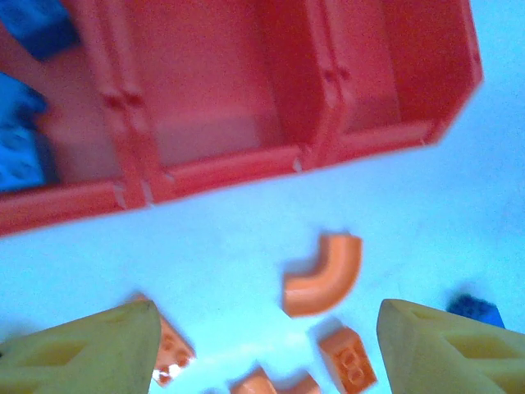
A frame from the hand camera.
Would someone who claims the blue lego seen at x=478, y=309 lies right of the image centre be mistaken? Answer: no
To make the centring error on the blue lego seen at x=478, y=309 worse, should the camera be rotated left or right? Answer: left
